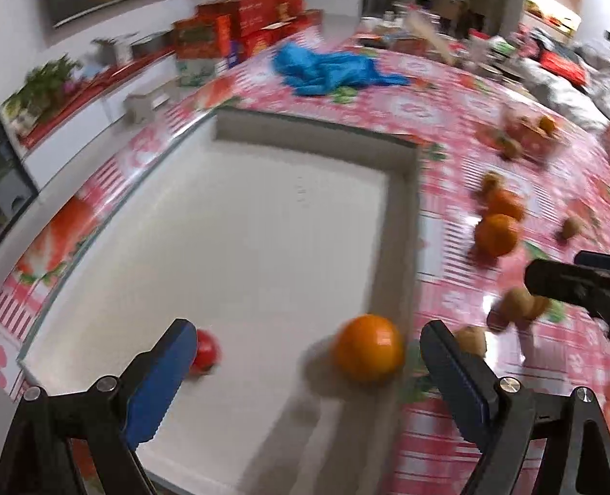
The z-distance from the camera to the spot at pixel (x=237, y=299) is 18.3 centimeters.
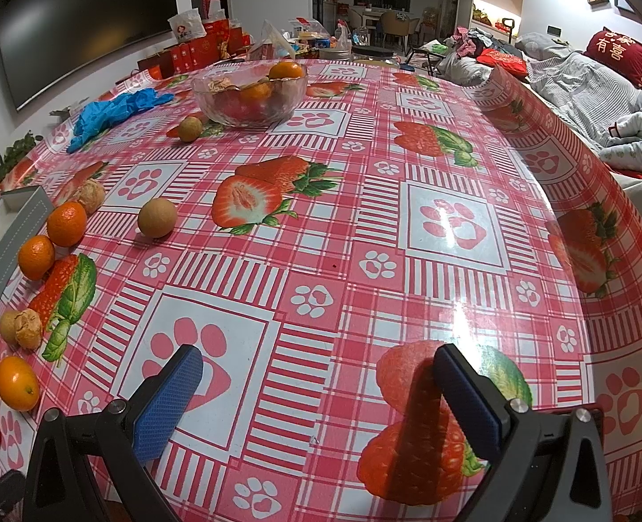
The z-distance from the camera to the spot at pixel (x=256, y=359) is 11.1 centimeters.
